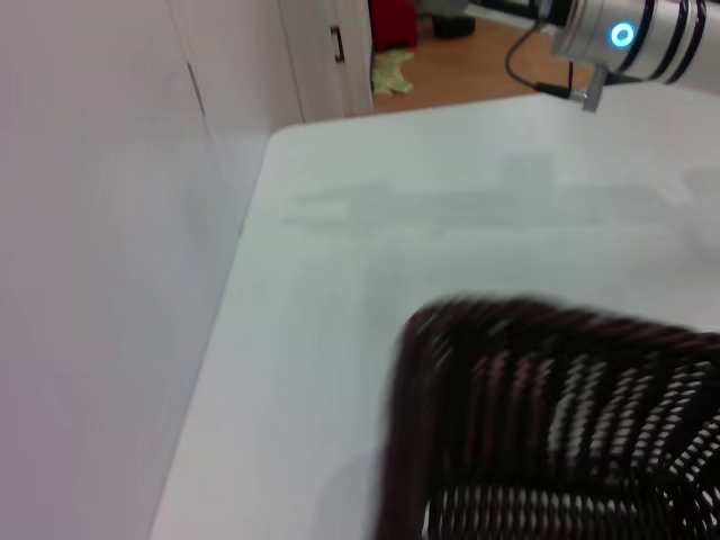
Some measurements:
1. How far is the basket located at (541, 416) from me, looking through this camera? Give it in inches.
14.4 in, roughly.
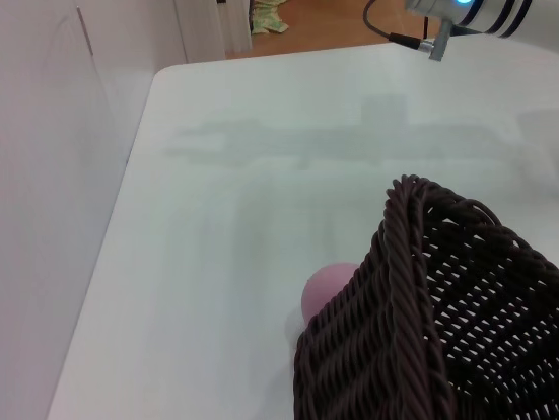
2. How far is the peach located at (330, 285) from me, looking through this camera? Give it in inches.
15.9 in, roughly.
